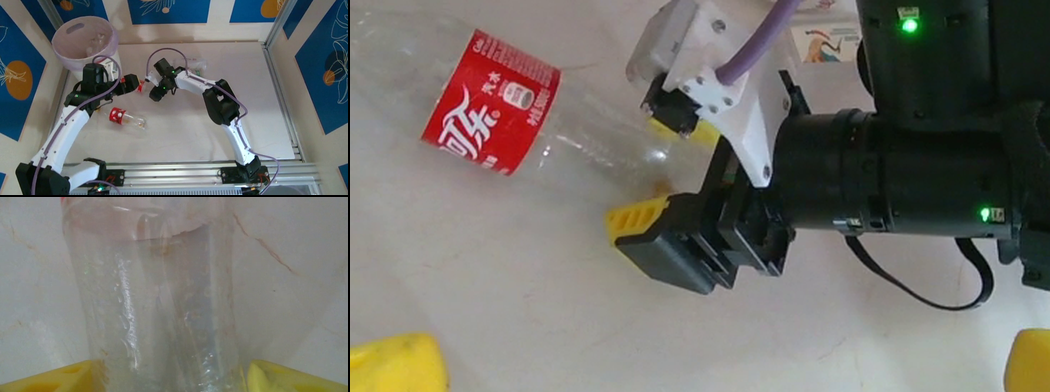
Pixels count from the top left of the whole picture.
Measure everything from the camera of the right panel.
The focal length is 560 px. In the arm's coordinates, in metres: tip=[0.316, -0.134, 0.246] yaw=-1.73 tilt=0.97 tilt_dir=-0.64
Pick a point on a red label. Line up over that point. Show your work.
Red label: pixel (494, 113)
Spot straight below the gripper: (462, 368)
Gap right in the image ≈ -0.014 m (measured in the arm's xy plane; from this camera angle, the point appears right of the landing spot)
Gap up in the image ≈ 0.110 m
Image right, in the arm's axes = (cos(yaw), sin(yaw)) = (cos(-1.73), sin(-1.73)) = (-0.159, -0.987)
Image up, in the arm's axes = (-sin(yaw), cos(yaw)) = (0.987, -0.159)
Move = gap right * image right + gap up * image up = -0.014 * (-0.159, -0.987) + 0.110 * (0.987, -0.159) = (0.111, -0.004) m
Goal = tip + move = (0.316, -0.134) + (0.111, -0.004) = (0.427, -0.138) m
Distance to move = sqrt(0.111^2 + (-0.004)^2) = 0.111 m
Lined up already (within 0.02 m)? 0.111 >= 0.02, so no
